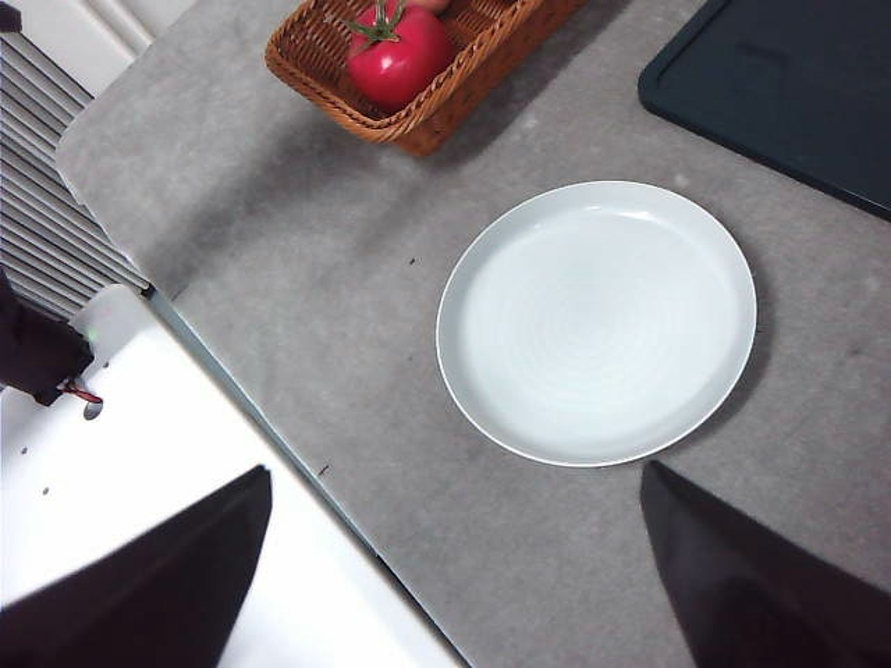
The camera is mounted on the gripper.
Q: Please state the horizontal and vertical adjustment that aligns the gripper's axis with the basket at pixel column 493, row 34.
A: 25 mm right, 107 mm up
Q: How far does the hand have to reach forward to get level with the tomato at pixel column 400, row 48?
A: 387 mm
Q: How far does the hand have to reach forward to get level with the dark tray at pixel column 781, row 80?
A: 329 mm
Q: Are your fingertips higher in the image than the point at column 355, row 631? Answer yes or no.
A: yes
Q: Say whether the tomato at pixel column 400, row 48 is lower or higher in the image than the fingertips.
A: higher
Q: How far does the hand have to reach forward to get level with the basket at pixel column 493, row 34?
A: 373 mm
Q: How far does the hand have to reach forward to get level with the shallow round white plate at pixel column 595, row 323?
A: 252 mm
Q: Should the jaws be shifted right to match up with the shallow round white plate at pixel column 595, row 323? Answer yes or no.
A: yes
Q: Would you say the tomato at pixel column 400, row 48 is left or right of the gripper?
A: left
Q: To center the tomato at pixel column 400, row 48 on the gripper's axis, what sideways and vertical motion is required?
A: 40 mm left, 99 mm up
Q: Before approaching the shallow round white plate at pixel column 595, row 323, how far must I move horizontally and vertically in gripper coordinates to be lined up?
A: 83 mm right, 60 mm down
